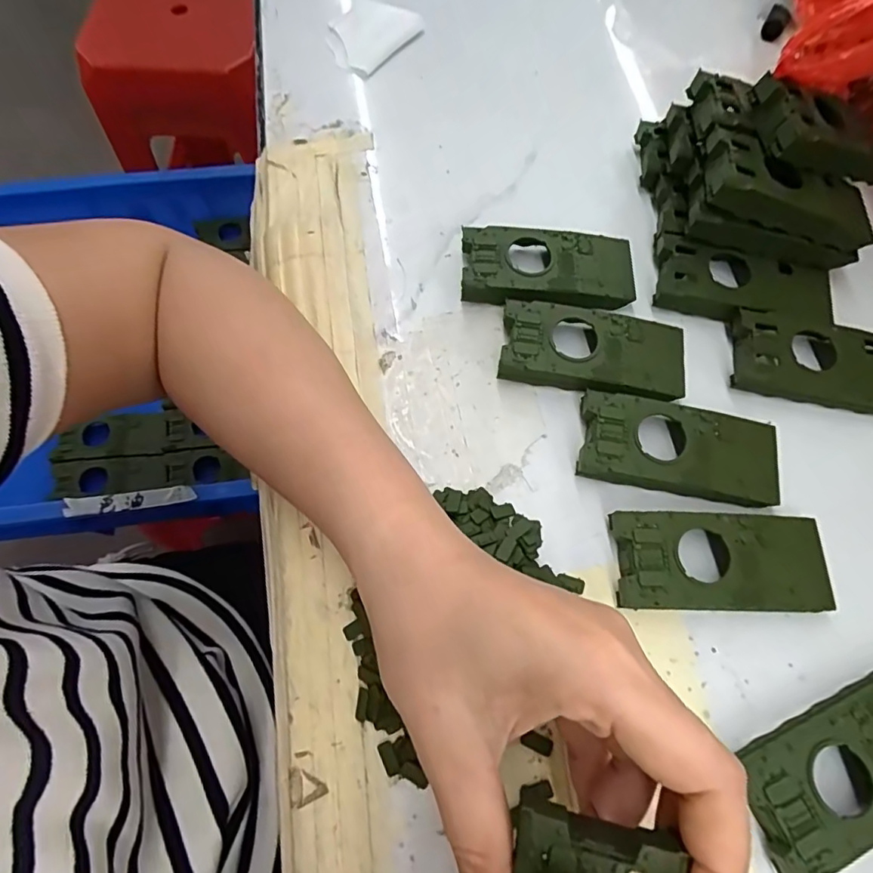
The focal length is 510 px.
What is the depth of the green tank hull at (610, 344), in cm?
29.7
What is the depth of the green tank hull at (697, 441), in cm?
27.7
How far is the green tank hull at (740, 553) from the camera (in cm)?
25.6
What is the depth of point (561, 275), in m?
0.306
